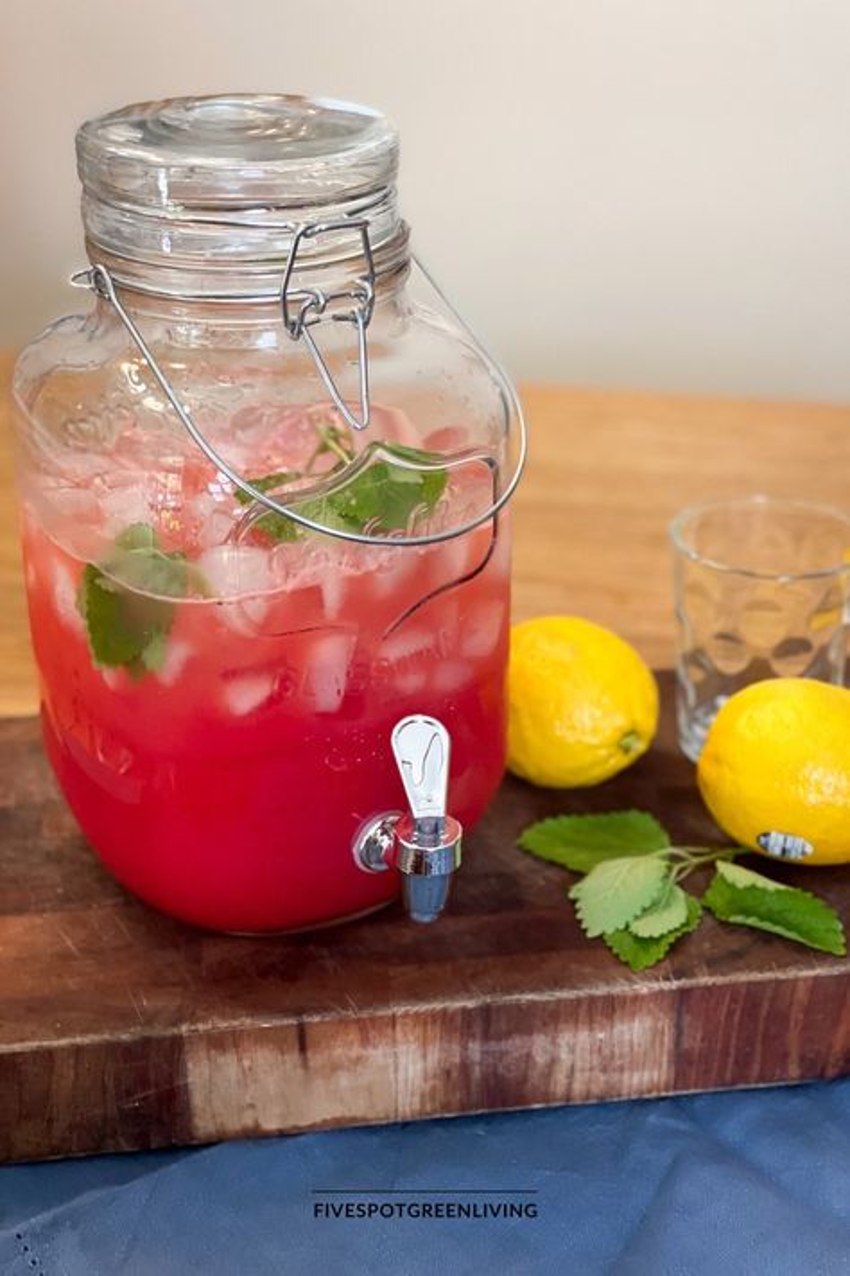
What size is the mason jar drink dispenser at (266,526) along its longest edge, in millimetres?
It's about 257 millimetres long.
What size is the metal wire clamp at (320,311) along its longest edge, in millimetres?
It's about 64 millimetres long.
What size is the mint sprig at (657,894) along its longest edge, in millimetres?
It's about 113 millimetres long.
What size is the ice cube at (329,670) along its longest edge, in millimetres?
It's about 26 millimetres long.
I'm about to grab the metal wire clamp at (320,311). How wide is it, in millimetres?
28 millimetres
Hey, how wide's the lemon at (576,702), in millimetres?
About 61 millimetres, judging by the image.
